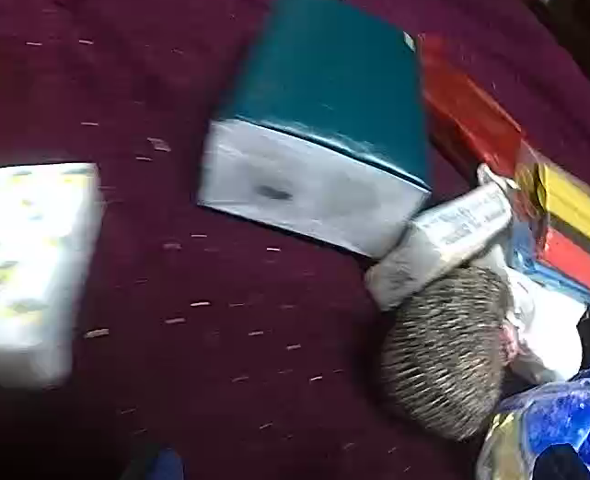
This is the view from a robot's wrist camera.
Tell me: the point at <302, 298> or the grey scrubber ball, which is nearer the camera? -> The grey scrubber ball
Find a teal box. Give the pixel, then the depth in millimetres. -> <321, 122>, 221 mm
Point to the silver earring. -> Not visible
